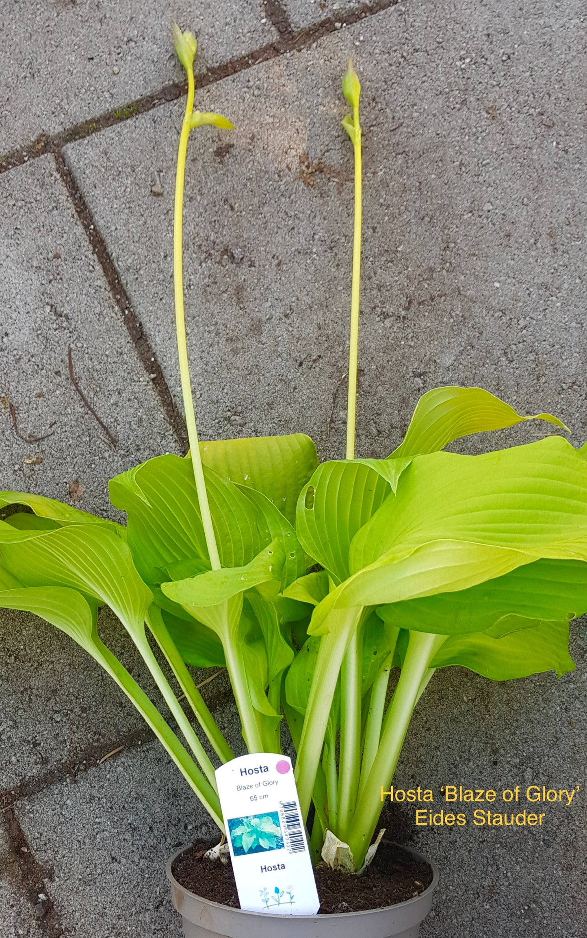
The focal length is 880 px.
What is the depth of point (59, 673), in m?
0.803
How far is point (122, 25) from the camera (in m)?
0.813
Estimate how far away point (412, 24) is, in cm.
82.0
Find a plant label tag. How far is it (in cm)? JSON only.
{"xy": [266, 835], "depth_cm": 62.5}
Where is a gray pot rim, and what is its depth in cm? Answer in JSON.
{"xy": [309, 917], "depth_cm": 60.9}
